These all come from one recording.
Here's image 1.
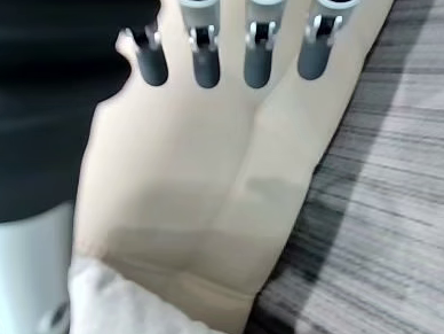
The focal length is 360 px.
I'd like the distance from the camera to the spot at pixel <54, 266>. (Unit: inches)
3.0 in
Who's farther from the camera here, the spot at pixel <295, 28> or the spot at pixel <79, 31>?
the spot at pixel <295, 28>
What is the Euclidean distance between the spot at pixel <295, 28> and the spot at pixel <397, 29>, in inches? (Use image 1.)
11.4 in
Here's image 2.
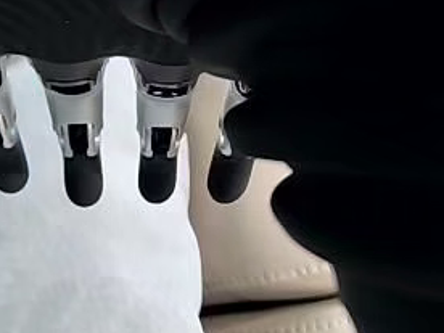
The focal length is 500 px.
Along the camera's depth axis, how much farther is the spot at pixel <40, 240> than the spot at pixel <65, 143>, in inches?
3.7 in
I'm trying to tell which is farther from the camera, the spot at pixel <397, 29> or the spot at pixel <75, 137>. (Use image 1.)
the spot at pixel <397, 29>
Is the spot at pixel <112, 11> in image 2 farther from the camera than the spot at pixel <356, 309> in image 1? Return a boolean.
false
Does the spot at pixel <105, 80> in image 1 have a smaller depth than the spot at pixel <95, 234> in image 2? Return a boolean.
true
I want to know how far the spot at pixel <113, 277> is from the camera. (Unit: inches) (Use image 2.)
10.5 in
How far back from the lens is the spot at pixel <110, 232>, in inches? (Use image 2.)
11.1 in
